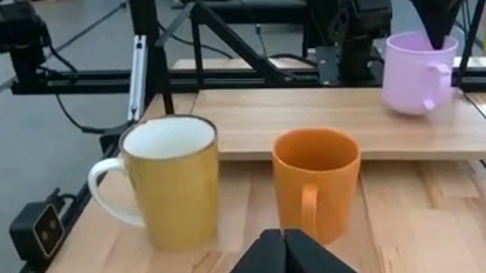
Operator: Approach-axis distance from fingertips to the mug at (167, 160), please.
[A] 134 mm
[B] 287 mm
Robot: B
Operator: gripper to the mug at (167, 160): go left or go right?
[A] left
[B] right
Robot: A
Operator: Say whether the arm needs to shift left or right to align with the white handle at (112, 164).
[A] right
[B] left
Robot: B
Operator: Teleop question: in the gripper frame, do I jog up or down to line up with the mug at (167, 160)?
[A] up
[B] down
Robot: B
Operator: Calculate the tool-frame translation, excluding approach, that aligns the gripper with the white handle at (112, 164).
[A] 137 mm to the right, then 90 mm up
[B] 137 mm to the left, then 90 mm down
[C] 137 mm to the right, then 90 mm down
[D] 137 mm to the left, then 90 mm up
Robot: B
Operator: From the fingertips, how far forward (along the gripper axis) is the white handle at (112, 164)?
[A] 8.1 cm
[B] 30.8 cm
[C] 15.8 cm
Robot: B
